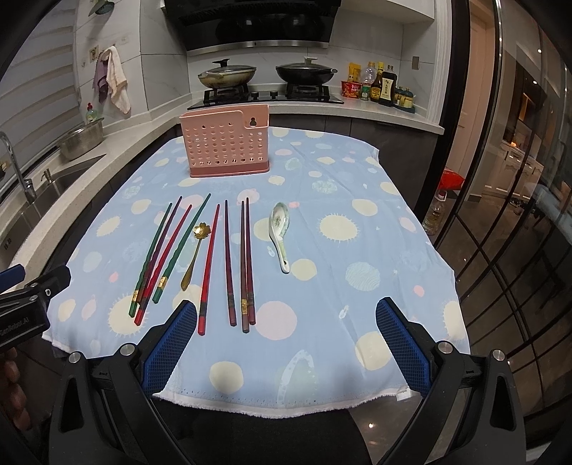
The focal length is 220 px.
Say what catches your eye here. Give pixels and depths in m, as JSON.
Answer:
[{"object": "ceramic spoon", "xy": [281, 233], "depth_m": 0.334}]

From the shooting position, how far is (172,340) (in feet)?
0.267

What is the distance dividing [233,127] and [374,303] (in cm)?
39.6

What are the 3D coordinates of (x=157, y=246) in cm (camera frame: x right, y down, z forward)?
(-20.4, 1.0, 30.7)

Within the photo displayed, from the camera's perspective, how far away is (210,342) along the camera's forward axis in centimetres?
21.0

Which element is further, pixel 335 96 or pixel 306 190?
pixel 335 96

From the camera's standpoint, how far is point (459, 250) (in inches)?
51.98

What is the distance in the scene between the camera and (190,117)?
365 millimetres

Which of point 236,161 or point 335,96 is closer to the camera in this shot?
point 236,161

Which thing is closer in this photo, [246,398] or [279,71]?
[246,398]

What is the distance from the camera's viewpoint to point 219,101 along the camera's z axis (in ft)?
3.056

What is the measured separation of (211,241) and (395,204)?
1.149ft

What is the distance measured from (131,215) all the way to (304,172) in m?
0.384

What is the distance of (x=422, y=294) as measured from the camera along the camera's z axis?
257mm

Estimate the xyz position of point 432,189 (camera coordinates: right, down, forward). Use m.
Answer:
(0.885, -0.315, 1.121)

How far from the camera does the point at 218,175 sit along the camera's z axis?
0.462m

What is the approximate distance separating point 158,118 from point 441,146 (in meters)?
1.463

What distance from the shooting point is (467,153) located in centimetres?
162.5
